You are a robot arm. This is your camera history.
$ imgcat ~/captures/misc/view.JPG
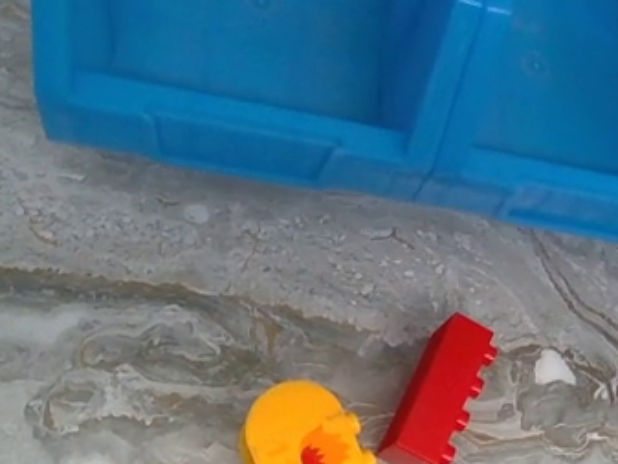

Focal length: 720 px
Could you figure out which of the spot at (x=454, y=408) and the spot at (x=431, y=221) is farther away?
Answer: spot at (x=431, y=221)
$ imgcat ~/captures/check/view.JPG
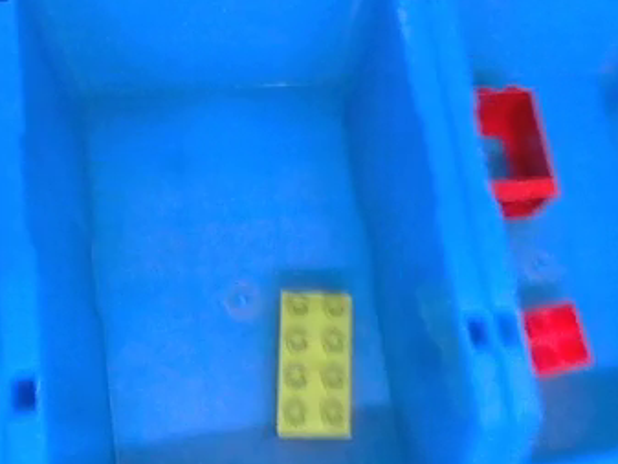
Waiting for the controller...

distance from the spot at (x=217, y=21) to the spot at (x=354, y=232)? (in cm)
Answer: 11.3
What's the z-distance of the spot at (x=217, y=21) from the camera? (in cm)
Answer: 32.3
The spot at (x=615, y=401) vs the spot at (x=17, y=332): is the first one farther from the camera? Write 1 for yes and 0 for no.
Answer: 1
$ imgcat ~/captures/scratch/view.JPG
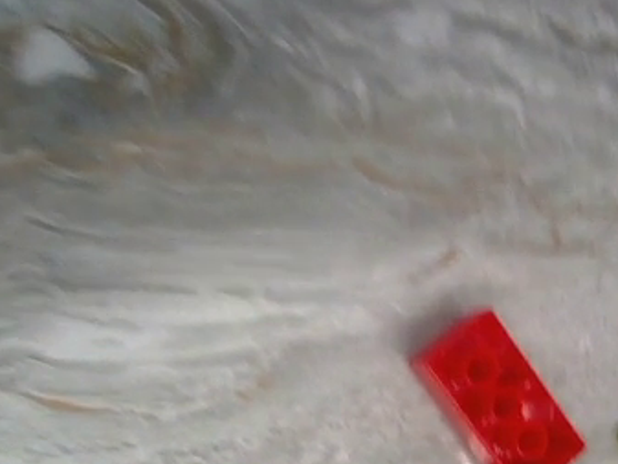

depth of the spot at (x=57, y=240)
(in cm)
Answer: 24.5
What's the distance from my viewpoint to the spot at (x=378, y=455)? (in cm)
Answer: 25.2
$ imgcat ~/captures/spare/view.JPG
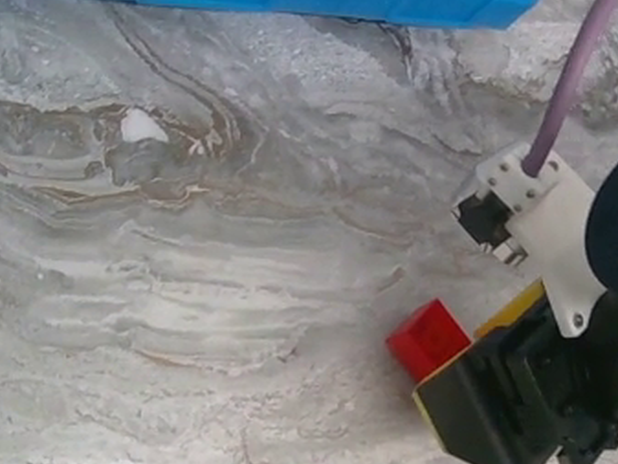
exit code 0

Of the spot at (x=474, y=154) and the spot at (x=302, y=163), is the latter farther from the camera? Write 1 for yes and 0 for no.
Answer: 0
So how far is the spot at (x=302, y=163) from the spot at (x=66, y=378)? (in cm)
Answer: 16.7
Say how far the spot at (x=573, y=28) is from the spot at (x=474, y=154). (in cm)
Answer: 21.2
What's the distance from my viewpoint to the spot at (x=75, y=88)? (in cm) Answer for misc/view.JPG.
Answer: 27.4
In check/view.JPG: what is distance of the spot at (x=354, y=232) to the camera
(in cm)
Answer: 35.9
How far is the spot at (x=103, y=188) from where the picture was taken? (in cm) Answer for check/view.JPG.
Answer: 35.4
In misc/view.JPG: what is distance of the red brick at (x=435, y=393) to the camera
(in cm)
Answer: 27.9
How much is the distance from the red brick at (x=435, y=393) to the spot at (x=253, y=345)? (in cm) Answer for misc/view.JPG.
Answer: 8.1
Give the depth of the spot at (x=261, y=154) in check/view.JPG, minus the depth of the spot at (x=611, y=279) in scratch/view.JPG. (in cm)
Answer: 8.6
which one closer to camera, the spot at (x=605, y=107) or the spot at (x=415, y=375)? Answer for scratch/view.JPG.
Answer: spot at (x=415, y=375)
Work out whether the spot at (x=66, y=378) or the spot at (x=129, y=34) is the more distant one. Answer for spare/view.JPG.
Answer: spot at (x=129, y=34)
